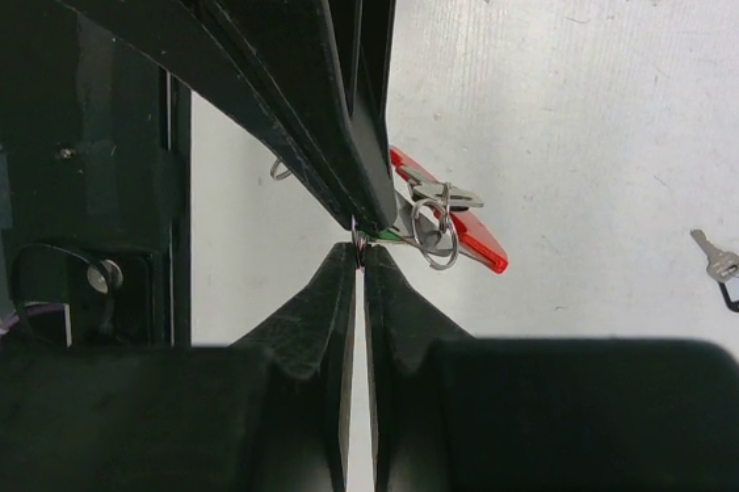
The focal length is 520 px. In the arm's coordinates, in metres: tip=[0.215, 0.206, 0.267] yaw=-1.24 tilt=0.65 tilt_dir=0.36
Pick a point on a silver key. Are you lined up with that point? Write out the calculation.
Silver key: pixel (726, 264)
Where the gripper would land if it went straight down: (371, 140)
Gap right in the picture ≈ 0.292 m
Gap up in the picture ≈ -0.100 m
Picture right, in the arm's axes = (cos(yaw), sin(yaw)) = (cos(-1.24), sin(-1.24)) = (0.325, -0.946)
Picture up, in the arm's axes = (-sin(yaw), cos(yaw)) = (0.946, 0.325)
Move = gap right * picture right + gap up * picture up = 0.292 * (0.325, -0.946) + (-0.100) * (0.946, 0.325) = (0.000, -0.309) m
New position = tip + move = (0.215, 0.206) + (0.000, -0.309) = (0.215, -0.103) m
Distance to move = sqrt(0.000^2 + (-0.309)^2) = 0.309 m
Lined up (within 0.02 m)? 0.309 >= 0.02, so no
